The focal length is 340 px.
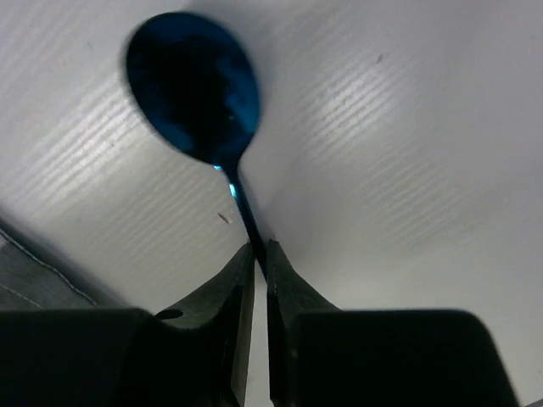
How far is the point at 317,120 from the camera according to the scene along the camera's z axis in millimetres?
123

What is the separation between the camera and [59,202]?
0.432 feet

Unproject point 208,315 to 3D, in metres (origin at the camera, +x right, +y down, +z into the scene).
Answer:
(-0.014, 0.024, 0.072)

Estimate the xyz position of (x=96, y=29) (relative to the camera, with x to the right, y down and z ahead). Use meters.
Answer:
(-0.056, -0.056, 0.106)

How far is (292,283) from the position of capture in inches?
3.78

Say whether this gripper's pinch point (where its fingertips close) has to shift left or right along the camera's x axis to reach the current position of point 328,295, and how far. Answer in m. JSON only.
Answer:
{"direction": "right", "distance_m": 0.032}

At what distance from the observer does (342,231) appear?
0.482 ft

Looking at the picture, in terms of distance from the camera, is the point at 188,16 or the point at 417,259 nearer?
the point at 188,16

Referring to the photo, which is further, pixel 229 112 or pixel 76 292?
pixel 76 292

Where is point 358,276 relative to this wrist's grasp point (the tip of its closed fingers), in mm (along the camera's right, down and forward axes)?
(46, 15, 10)

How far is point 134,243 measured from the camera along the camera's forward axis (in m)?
0.14

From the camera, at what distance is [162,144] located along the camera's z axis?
12.2cm

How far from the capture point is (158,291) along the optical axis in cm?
15.5

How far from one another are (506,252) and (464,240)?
2.5 centimetres

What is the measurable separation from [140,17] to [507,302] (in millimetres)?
213

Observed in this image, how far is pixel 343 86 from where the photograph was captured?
11.8cm

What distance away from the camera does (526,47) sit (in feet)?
0.38

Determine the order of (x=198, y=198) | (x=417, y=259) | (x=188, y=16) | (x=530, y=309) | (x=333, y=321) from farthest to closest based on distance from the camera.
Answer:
(x=530, y=309)
(x=417, y=259)
(x=198, y=198)
(x=188, y=16)
(x=333, y=321)

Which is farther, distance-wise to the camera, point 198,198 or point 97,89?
point 198,198

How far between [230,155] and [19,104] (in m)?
0.07

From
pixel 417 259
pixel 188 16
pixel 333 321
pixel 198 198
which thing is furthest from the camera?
pixel 417 259

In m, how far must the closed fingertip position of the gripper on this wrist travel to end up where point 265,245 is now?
0.004

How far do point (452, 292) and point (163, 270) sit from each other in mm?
143

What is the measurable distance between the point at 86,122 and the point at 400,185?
122mm

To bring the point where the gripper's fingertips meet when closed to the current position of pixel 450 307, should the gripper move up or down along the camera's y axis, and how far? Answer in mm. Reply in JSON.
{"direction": "down", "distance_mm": 34}

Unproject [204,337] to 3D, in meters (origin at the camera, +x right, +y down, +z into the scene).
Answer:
(-0.009, 0.017, 0.043)

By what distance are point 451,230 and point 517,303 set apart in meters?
0.07
